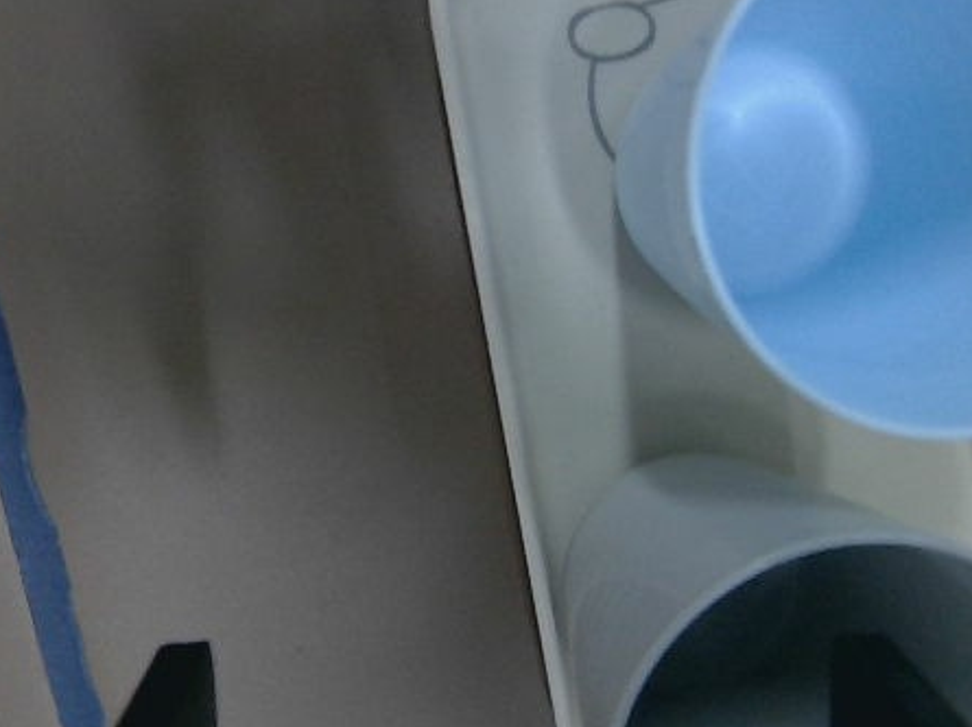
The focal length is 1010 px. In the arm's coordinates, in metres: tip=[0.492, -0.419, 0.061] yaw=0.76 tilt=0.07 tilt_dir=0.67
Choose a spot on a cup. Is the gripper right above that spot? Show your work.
Cup: at (876, 182)
Going straight down, the gripper lands at: (475, 529)
Gap right in the picture ≈ 0.077 m
Gap up in the picture ≈ 0.075 m
Picture right, in the arm's axes = (cos(yaw), sin(yaw)) = (cos(0.76), sin(0.76)) = (0.725, 0.689)
Picture up, in the arm's axes = (-sin(yaw), cos(yaw)) = (-0.689, 0.725)
Move = gap right × picture right + gap up × picture up = 0.077 × (0.725, 0.689) + 0.075 × (-0.689, 0.725) = (0.004, 0.107) m
Target = tip + move = (0.492, -0.419) + (0.004, 0.107) = (0.496, -0.312) m
Distance to move = √(0.004² + 0.107²) = 0.107 m
Lined up (within 0.02 m)? 0.107 ≥ 0.02, so no
